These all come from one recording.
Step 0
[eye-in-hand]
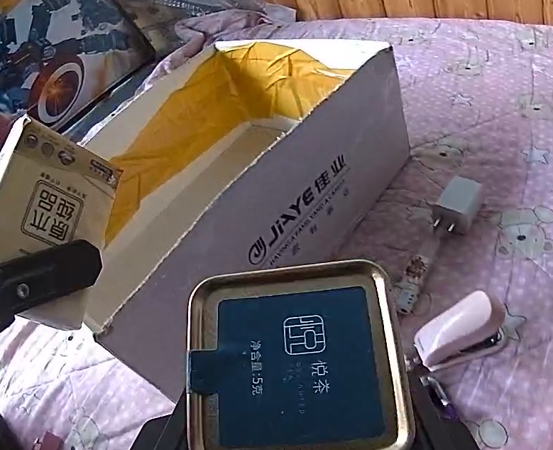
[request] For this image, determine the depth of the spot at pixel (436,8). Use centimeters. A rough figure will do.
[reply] Around 63 centimetres.
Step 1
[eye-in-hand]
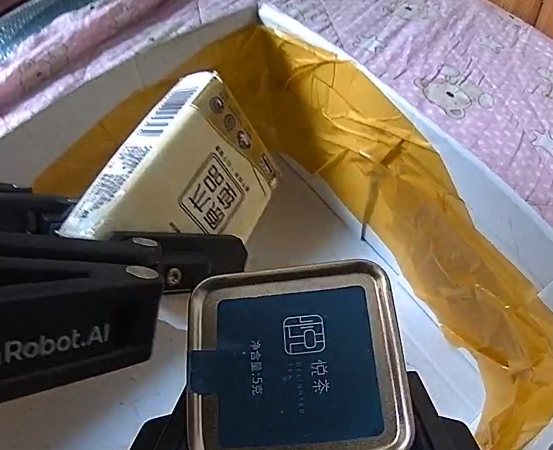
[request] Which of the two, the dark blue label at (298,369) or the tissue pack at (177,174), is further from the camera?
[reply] It would be the tissue pack.
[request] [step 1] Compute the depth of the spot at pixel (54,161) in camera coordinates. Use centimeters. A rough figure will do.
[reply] About 20 centimetres.
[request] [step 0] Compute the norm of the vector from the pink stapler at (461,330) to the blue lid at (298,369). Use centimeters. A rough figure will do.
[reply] Straight line: 18 centimetres.
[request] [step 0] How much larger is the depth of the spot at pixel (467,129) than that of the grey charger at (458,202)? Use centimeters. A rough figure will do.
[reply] Roughly 9 centimetres farther from the camera.
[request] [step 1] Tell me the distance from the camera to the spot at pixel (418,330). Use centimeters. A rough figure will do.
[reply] It's roughly 23 centimetres from the lens.
